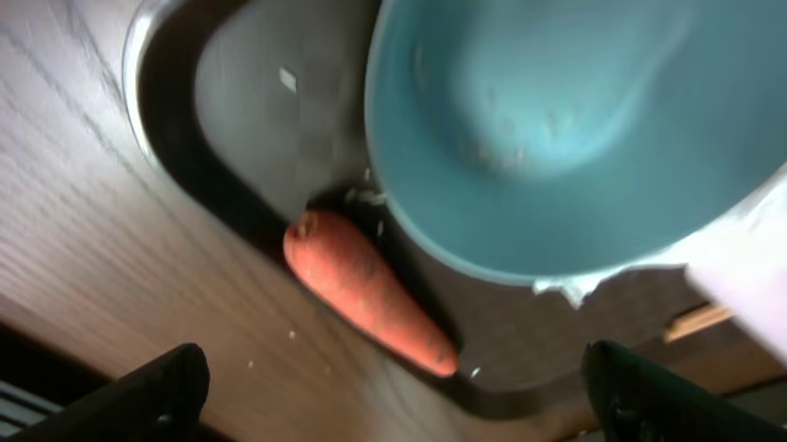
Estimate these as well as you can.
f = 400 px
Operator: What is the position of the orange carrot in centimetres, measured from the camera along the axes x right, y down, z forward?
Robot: (-2.2, 1.4, 14.5)
